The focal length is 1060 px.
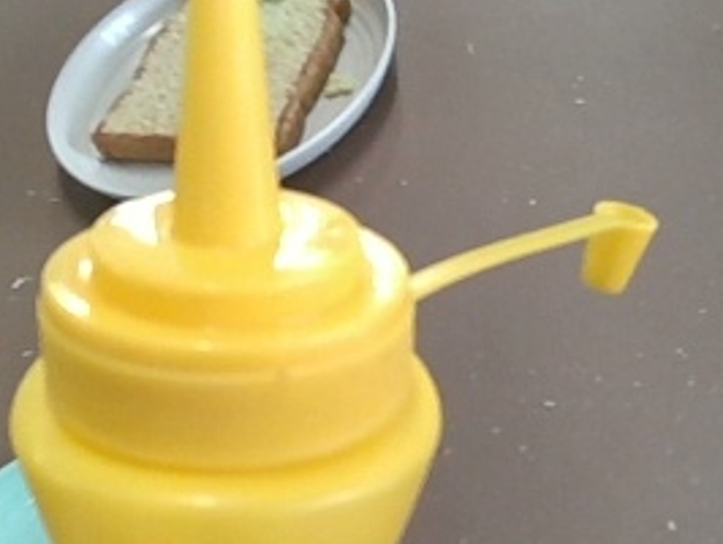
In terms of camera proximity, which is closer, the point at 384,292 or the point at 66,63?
the point at 384,292

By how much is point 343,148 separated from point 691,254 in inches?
7.30

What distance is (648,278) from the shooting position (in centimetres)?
44.5

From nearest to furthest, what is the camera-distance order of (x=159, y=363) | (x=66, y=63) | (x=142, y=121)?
(x=159, y=363) → (x=142, y=121) → (x=66, y=63)

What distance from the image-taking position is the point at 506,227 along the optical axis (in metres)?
0.483

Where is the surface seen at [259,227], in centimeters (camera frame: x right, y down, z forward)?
(-1.0, -0.4, 10.2)

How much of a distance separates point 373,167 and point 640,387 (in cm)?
18.5

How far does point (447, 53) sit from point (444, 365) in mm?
202

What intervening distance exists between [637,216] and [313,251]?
0.368m

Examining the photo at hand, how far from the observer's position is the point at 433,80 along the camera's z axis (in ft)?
1.840

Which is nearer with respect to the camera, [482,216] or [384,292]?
[384,292]

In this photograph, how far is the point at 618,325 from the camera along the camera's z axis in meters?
0.433

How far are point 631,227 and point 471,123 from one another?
120 mm

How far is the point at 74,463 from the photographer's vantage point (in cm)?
10.0

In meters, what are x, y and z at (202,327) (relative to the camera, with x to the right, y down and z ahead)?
(-0.015, 0.005, 0.099)

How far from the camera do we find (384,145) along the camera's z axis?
539mm

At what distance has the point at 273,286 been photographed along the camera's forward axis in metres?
0.099

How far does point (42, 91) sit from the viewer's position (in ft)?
2.134

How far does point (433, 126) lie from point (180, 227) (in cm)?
44.4

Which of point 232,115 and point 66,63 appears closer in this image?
point 232,115

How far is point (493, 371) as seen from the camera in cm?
43.4

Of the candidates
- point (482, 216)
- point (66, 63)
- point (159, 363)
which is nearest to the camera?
point (159, 363)

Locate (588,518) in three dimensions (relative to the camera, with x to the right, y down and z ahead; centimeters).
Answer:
(8.3, 9.0, 38.2)
